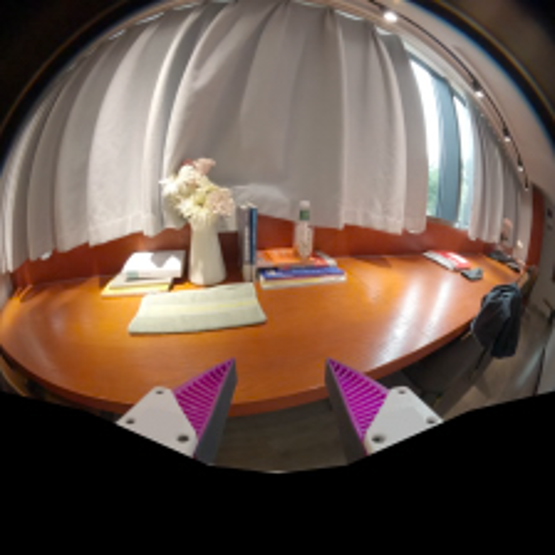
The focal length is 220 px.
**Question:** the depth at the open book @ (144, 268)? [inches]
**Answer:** 24.7

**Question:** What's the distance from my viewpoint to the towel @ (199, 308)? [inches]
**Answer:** 21.4

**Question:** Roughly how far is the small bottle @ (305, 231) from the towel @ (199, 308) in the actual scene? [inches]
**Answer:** 16.4

